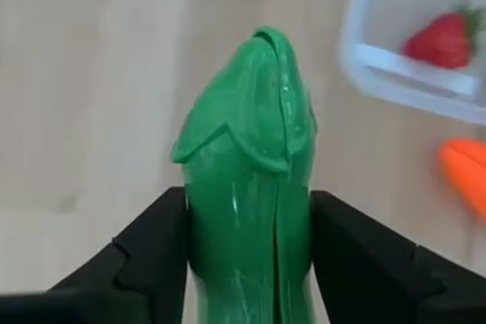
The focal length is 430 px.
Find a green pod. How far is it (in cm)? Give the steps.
Location: (243, 148)
Edge pixels: (188, 201), (309, 201)
Size in the image = 309 − 188 = 121 px
True size ≈ 2.6 cm
Depth = focal length × true size / size in the image = 430 × 2.6 / 121 = 9.2 cm
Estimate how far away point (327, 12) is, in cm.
26.1
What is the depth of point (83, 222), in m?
0.248
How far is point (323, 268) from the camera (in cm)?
9.4
